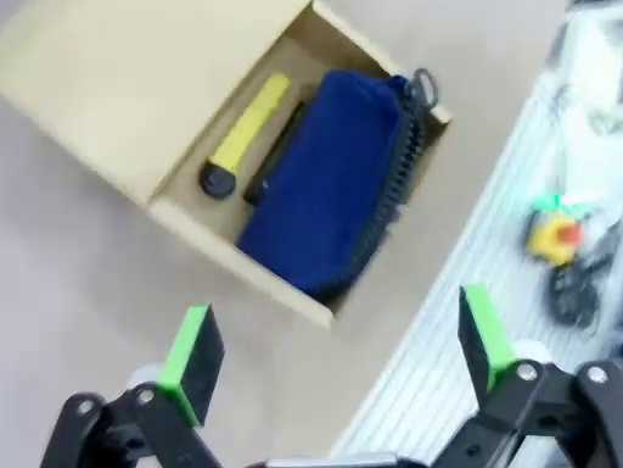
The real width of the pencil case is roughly 4 inches.
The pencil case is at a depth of 15 inches.
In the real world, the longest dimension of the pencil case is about 8 inches.
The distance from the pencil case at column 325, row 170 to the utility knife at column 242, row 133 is 4 inches.
